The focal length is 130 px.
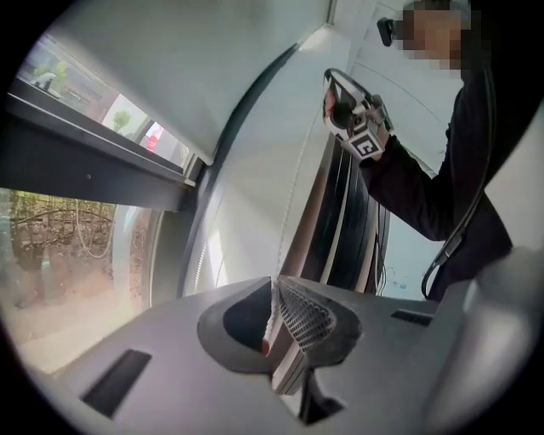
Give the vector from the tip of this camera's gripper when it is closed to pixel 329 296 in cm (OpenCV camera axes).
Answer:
(2.6, -0.5, -4.3)

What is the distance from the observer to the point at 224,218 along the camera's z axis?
316mm

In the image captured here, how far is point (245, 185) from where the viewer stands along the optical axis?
0.320 meters

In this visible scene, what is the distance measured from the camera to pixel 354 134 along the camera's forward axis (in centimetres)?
20.0

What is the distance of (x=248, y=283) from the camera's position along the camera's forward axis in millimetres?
88

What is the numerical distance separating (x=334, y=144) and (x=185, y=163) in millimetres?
447

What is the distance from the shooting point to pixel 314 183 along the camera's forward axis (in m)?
0.318

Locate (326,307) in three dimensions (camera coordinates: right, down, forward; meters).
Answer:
(0.030, 0.051, 0.060)

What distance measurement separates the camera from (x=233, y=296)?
0.226 ft

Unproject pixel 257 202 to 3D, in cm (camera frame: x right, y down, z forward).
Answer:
(-3.8, -3.7, 31.4)

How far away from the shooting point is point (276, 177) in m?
0.316

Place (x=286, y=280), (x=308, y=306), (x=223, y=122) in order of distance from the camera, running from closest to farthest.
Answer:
(x=308, y=306) < (x=286, y=280) < (x=223, y=122)

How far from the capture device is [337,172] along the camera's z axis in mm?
358

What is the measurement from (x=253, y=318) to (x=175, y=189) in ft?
0.960

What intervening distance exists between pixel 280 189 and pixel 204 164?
0.674ft

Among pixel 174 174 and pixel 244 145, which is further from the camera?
pixel 244 145

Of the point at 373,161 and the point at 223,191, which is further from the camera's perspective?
the point at 223,191

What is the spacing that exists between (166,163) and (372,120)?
417 mm

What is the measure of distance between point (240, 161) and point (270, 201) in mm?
139

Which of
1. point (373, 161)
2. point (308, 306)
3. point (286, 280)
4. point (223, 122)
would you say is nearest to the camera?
point (308, 306)

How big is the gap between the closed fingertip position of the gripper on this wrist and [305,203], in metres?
0.231

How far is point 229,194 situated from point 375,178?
0.343 meters

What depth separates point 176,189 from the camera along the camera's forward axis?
0.243 m

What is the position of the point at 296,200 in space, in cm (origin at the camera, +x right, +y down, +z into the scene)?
(5.6, -4.0, 31.0)

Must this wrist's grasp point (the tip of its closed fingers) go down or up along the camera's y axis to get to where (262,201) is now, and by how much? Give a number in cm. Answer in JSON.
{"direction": "up", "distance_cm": 9.2}

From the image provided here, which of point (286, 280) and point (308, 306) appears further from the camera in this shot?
point (286, 280)

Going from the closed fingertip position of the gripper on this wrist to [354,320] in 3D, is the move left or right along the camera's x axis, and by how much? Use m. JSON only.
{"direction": "right", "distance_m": 0.031}
